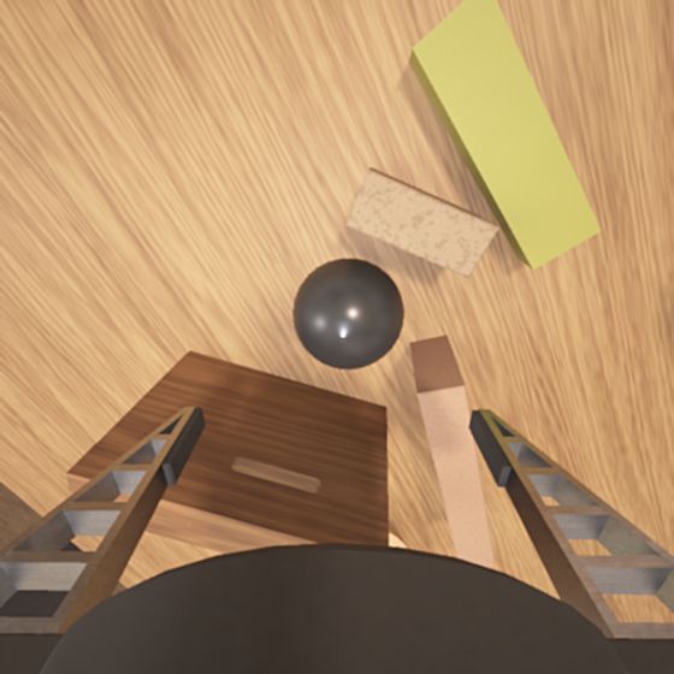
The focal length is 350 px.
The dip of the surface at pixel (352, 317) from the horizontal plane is 23°.
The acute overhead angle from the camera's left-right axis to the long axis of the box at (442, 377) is 73°.
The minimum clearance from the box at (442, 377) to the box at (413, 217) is 1.9 inches.
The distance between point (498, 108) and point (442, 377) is 4.6 inches.
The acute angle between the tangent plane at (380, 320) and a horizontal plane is 40°.
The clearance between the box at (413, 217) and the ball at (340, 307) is 0.6 inches.
